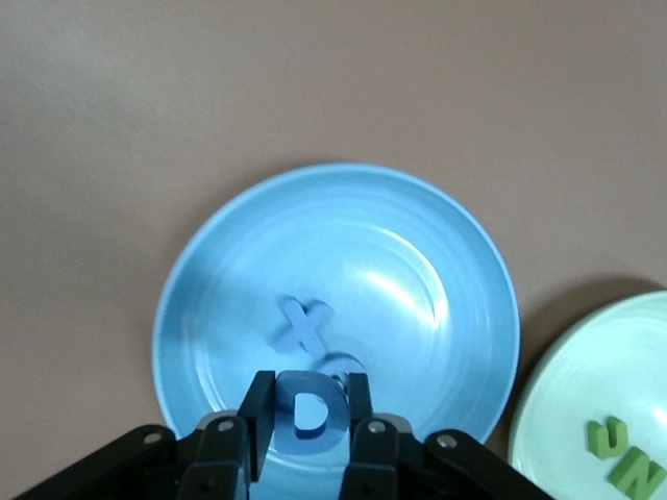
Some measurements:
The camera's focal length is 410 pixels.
Is the spot at pixel x=38, y=105 nearer the camera than the spot at pixel x=625, y=326, or is it the reverse?
spot at pixel x=38, y=105

From the camera, how far is the spot at pixel x=649, y=95? (in inches) Leave out the unit.
9.9

Estimate how far from the lens the spot at pixel x=43, y=228 is. (in inches) Leave out the unit.
8.2

Find the depth of the spot at pixel x=540, y=448. (in inches) Leave out the unit.
10.1

Camera distance of the spot at pixel x=235, y=119? (in inches) Leave out the unit.
8.5

Quick one: depth of the spot at pixel x=110, y=78? (in inches) Leave out the unit.
8.0

